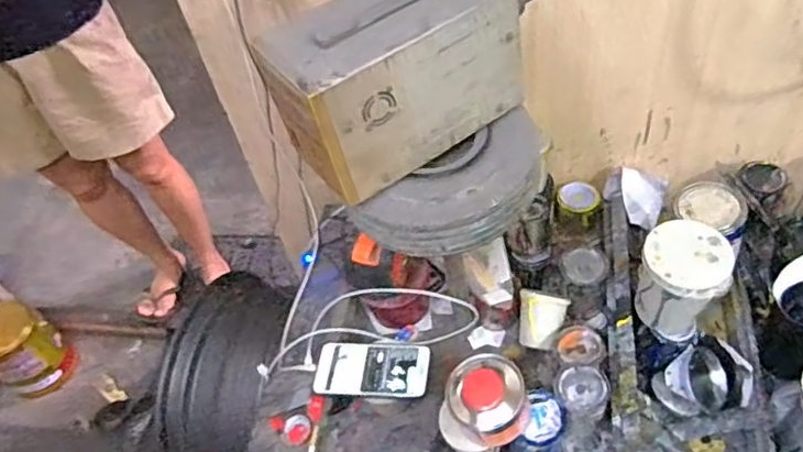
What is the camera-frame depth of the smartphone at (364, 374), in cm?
91.2
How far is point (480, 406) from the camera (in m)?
0.821
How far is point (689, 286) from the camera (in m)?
0.847
